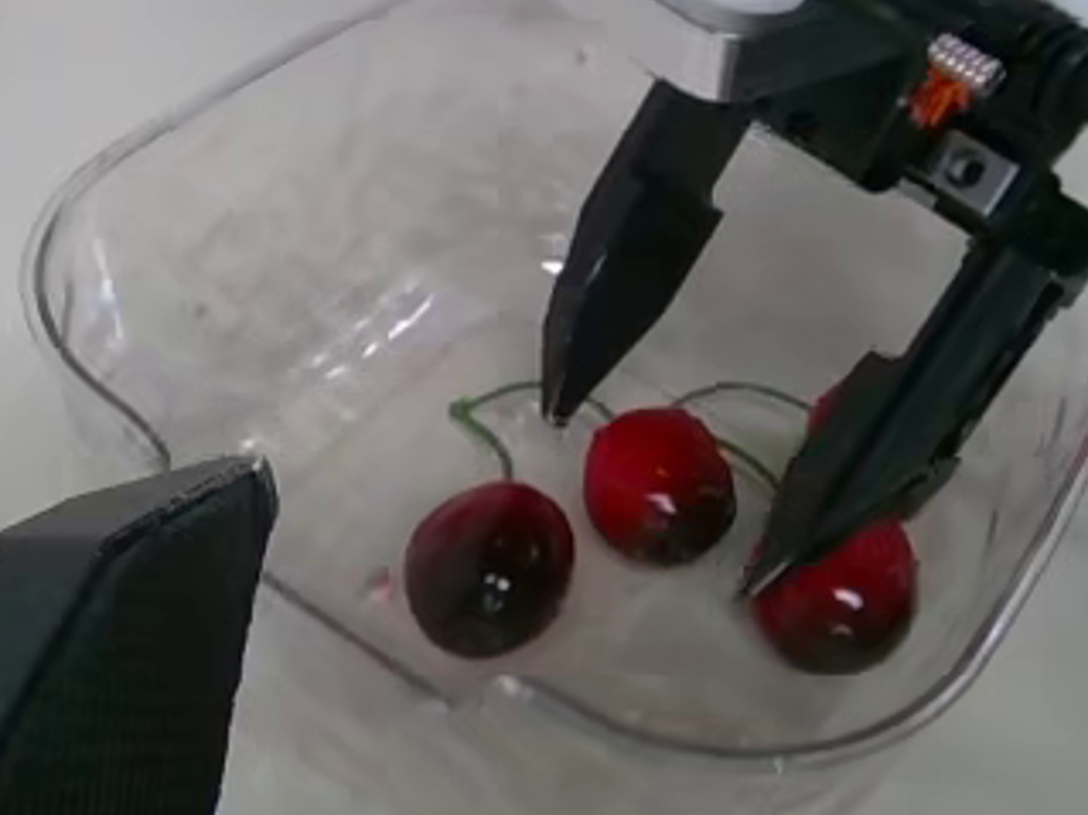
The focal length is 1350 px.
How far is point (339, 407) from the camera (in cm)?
28.3
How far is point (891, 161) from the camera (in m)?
0.203
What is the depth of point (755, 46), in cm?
15.4
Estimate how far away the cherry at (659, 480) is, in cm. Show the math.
Physical span ≈ 3.0 cm
Opposite edges: (659, 407), (659, 564)
Span in the image = 564 - 407 = 157 px
Depth = focal length · physical span / span in the image = 1350 · 3.0 / 157 = 25.8 cm
